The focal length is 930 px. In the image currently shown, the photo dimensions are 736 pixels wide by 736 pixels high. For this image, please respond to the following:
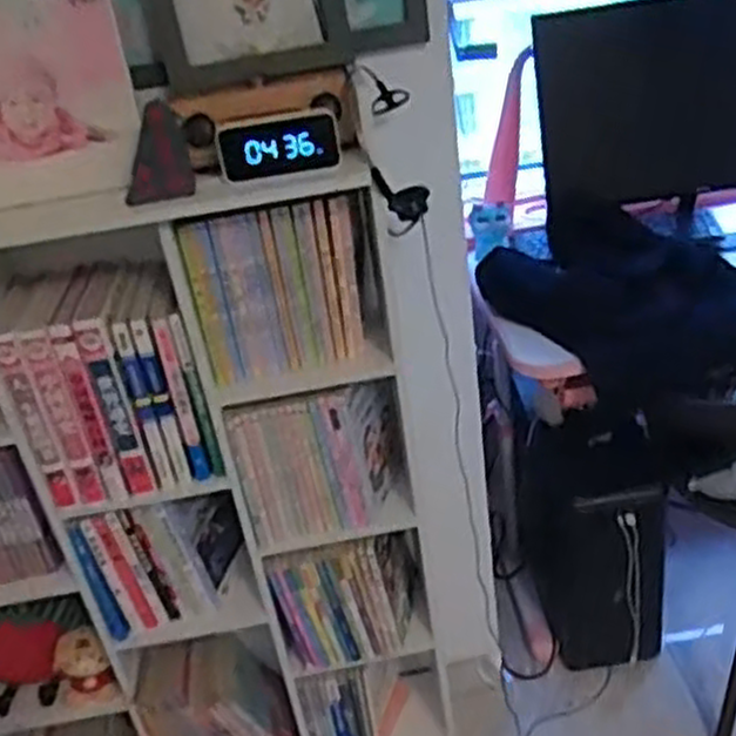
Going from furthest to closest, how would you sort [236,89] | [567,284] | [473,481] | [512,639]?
[512,639], [567,284], [473,481], [236,89]

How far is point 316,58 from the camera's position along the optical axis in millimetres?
1110

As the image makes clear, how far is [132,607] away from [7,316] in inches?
17.73

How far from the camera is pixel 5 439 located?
3.901 ft

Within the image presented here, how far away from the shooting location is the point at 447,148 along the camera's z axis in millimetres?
1219

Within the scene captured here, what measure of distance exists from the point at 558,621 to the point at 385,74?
42.26 inches

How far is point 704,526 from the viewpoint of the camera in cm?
192.6

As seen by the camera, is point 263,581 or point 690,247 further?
point 690,247

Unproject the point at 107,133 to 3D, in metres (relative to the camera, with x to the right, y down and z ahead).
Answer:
(-0.296, -0.266, 1.093)

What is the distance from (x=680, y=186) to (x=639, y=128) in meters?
0.13

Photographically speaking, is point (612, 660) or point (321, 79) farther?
point (612, 660)

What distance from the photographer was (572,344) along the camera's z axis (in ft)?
5.17

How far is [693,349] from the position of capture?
1496 millimetres

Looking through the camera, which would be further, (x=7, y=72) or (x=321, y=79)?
(x=7, y=72)

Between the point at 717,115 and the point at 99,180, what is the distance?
1.01 meters

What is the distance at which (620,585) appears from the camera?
5.378ft

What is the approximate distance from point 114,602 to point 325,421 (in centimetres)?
41.4

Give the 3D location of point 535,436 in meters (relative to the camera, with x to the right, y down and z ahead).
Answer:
(0.321, 0.130, 1.752)

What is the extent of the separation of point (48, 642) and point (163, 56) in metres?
0.87

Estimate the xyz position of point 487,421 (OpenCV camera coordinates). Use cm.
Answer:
(24.5, 11.1, 187.8)

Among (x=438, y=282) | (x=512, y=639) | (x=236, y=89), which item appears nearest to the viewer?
(x=236, y=89)

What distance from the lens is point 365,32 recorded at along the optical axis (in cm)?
112.8

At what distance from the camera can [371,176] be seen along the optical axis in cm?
105.3
